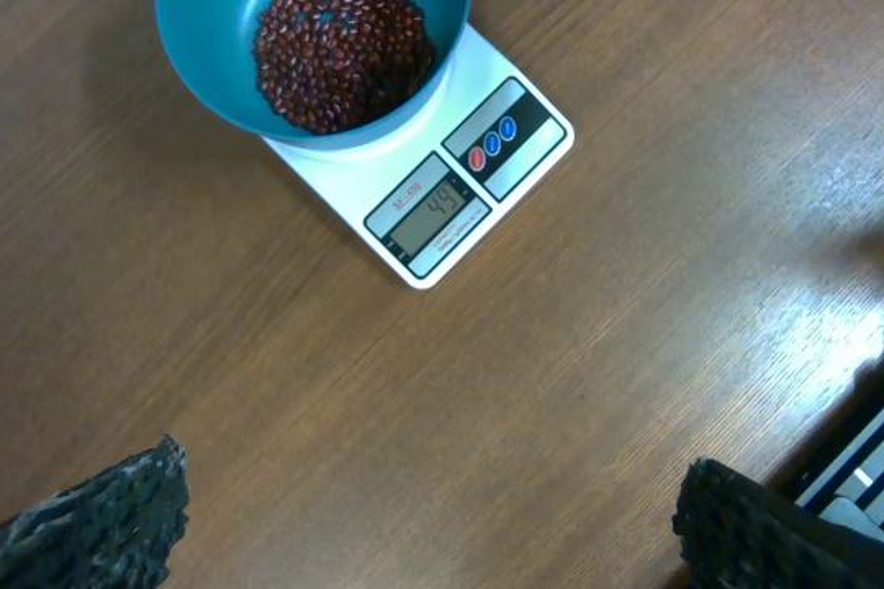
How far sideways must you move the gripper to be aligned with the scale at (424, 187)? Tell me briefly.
From here, 1.1 centimetres to the left.

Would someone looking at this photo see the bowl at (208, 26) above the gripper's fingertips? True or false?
True.

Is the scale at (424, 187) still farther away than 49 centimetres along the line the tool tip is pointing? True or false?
False

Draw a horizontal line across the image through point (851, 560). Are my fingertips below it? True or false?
False.

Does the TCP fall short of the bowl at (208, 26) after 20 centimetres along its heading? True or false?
True

